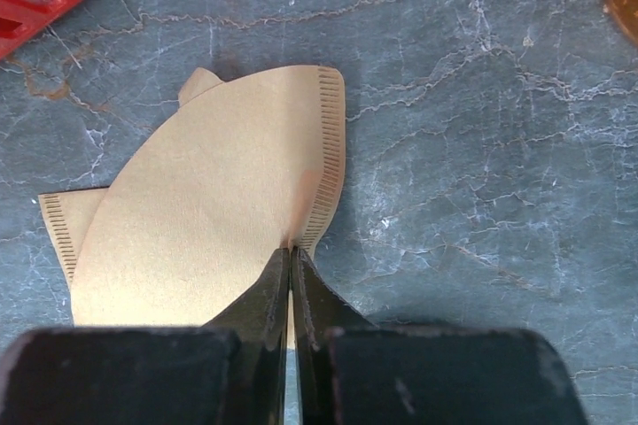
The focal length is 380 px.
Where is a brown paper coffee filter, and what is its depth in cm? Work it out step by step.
Position in the image: (196, 217)
Endpoints: (71, 295), (344, 113)
Apparent span = sqrt((344 - 71)^2 + (295 - 113)^2) = 328 px
True span ≈ 13.5 cm
Distance from the camera = focal length * true span / apparent span = 380 * 13.5 / 328 = 15.6 cm
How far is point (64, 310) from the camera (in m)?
0.165
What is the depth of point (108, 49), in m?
0.135
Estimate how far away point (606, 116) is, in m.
0.133
